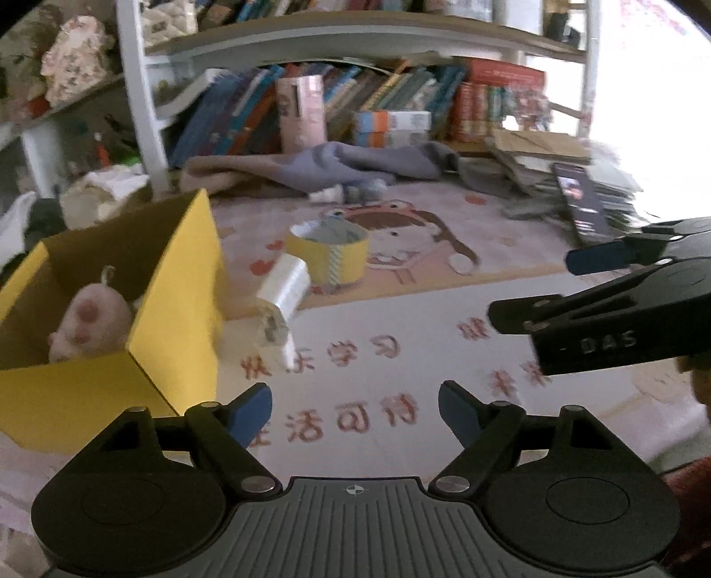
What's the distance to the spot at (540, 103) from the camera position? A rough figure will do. ~57 cm
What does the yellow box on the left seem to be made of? It seems to be made of cardboard.
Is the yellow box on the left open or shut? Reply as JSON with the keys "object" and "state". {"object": "yellow box", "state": "open"}
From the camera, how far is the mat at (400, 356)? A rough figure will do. ~28 cm
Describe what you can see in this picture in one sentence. My black gripper jaws are over a table with a cartoon girl and Chinese characters on its surface, holding a yellow box with a pink plush toy inside, a roll of tape and a white object, with shelves of books behind and another black gripper reaching in from the right.
